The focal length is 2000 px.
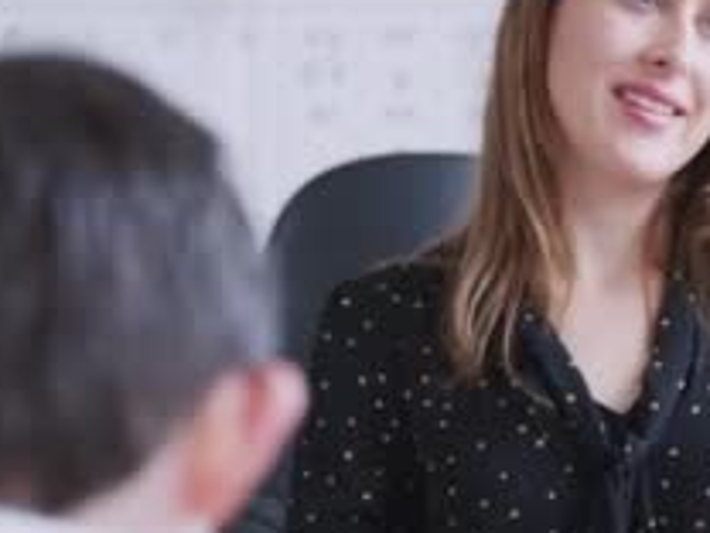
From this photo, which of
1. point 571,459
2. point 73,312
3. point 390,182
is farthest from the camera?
point 390,182

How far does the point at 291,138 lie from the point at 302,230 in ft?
1.92

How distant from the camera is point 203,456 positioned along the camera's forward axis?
2.13 feet

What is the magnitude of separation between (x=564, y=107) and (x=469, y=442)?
0.27 meters

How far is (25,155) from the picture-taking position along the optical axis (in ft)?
2.08

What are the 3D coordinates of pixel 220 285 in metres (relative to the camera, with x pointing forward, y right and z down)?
(0.66, -0.04, 0.01)

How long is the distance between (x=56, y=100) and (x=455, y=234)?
0.87 meters

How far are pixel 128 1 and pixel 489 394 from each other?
1.16 metres

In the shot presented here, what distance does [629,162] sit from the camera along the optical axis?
1.44 m

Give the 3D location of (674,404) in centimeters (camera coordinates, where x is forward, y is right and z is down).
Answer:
(138, 22, 10)

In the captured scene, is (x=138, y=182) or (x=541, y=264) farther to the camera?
(x=541, y=264)

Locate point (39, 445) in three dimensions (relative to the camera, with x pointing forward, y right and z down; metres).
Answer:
(0.61, -0.09, 0.05)

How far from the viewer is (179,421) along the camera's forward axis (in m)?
0.65

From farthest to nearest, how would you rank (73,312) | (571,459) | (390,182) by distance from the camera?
(390,182) → (571,459) → (73,312)

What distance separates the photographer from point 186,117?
2.28ft

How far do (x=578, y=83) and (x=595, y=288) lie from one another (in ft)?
0.50

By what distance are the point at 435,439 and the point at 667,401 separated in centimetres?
17

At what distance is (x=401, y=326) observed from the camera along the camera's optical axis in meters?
1.46

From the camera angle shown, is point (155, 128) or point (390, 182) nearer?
point (155, 128)

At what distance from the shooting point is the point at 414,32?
240 centimetres

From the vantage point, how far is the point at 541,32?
1.51m

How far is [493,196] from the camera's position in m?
1.50
